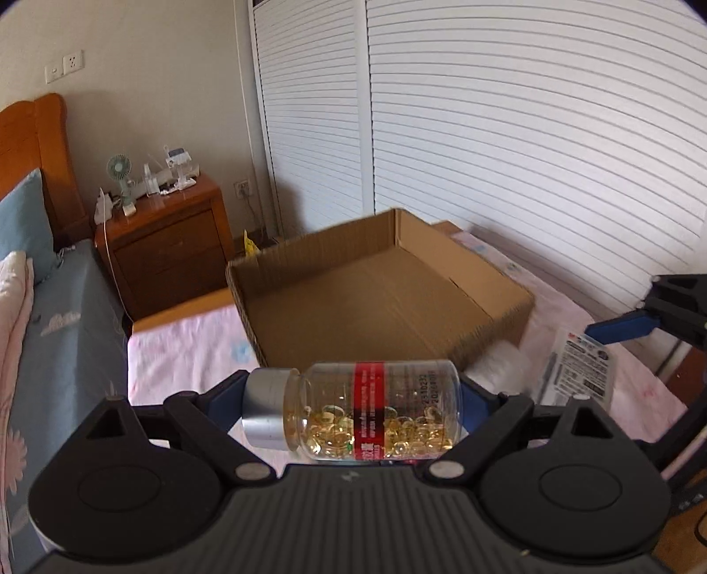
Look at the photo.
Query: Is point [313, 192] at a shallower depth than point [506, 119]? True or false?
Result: false
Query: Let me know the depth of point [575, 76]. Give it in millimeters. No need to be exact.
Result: 318
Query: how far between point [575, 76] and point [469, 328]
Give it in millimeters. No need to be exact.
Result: 414
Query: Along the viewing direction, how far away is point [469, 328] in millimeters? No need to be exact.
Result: 336
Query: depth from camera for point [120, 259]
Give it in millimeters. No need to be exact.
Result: 877
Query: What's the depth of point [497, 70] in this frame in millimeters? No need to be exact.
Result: 418
